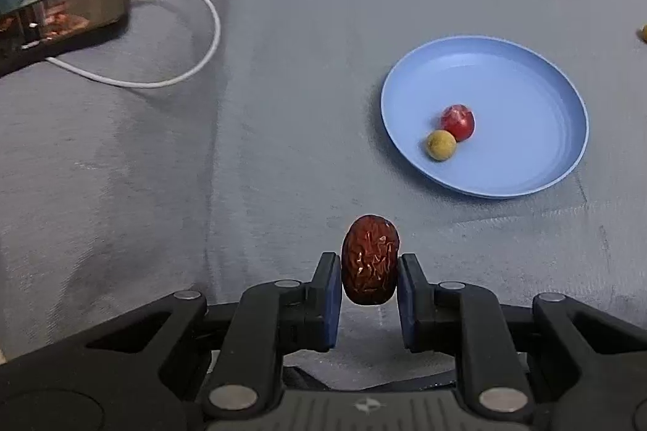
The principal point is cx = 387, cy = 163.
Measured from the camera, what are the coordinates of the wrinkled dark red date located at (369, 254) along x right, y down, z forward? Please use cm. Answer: [-0.1, 3.2, 14.5]
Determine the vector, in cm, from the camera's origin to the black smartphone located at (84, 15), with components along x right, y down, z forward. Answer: [-21.7, -10.4, 28.6]
